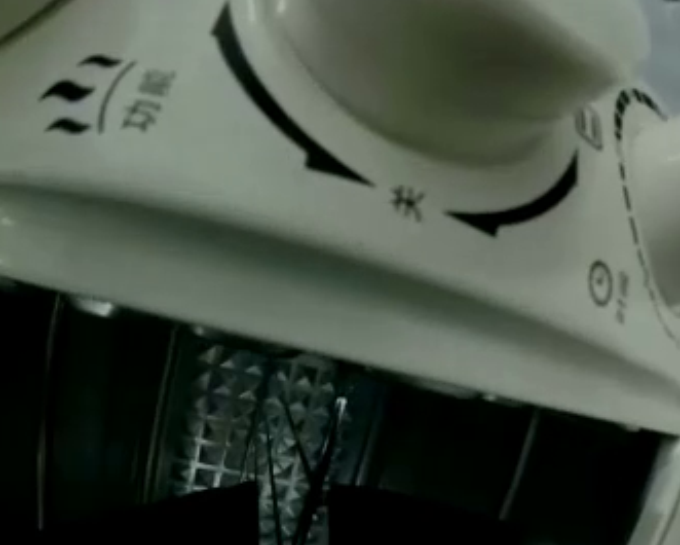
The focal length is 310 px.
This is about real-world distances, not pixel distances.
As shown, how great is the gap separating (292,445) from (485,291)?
28.3 centimetres

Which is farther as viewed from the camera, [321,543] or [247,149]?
[321,543]

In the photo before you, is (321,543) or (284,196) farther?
(321,543)

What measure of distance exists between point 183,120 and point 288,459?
11.84 inches

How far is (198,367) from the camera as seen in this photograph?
249 mm

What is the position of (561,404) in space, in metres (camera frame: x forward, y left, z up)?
(0.052, -0.044, -0.023)

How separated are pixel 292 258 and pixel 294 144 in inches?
0.43

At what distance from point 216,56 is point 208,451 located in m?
0.299

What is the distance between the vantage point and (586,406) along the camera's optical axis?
5.2 centimetres

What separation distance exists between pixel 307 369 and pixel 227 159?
267 millimetres

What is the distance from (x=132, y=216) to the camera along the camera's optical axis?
2.6 cm

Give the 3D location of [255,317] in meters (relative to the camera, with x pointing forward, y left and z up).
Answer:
(0.031, 0.009, -0.004)

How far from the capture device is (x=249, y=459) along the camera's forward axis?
0.815 ft

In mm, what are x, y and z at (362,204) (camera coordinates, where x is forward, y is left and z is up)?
(31, -2, 7)

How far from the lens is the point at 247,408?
0.257m

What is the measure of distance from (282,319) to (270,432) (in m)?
0.274

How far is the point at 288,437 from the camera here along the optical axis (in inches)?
10.29

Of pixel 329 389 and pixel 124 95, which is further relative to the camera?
pixel 329 389

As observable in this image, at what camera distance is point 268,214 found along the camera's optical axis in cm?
2.9

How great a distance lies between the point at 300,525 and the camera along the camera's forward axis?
0.246 m

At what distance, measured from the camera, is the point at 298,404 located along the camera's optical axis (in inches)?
10.58
